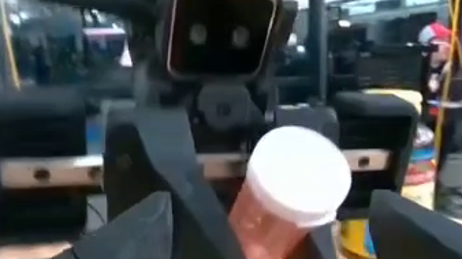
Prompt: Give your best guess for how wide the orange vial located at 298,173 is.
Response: ~0.023 metres

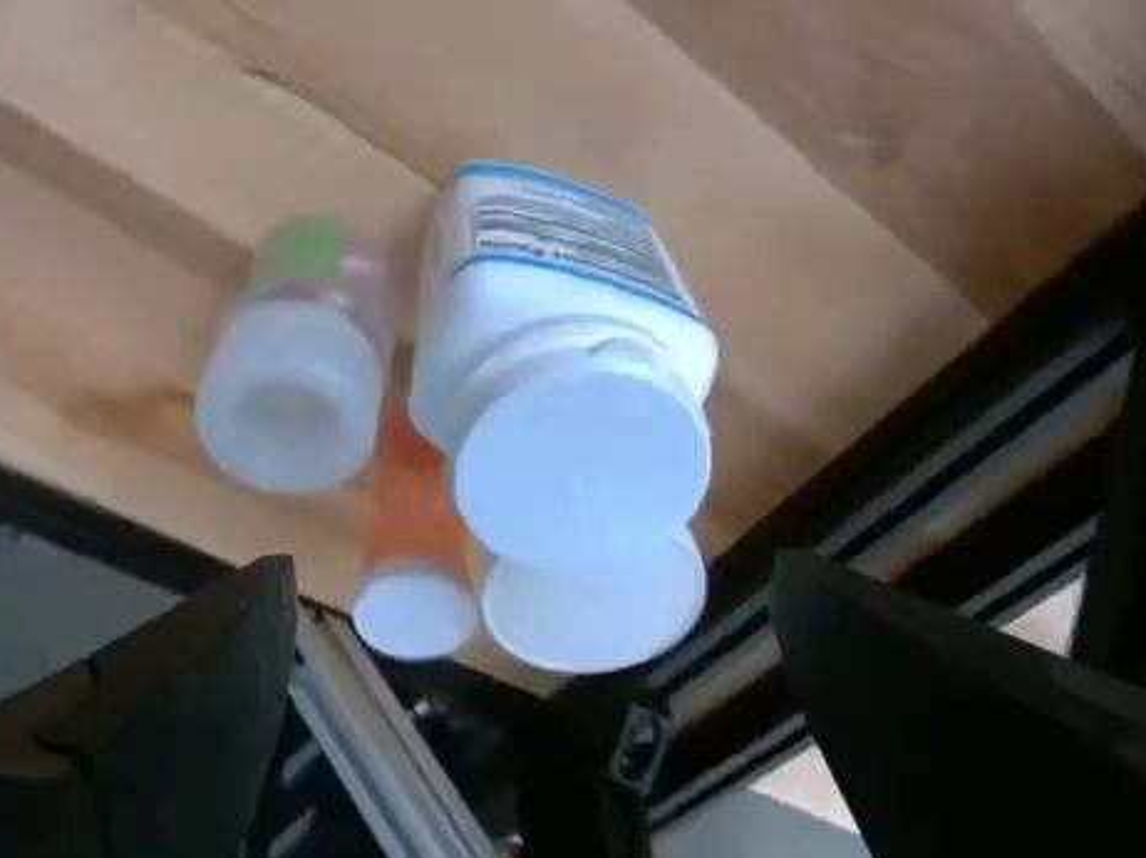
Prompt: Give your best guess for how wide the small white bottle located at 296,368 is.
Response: ~0.032 metres

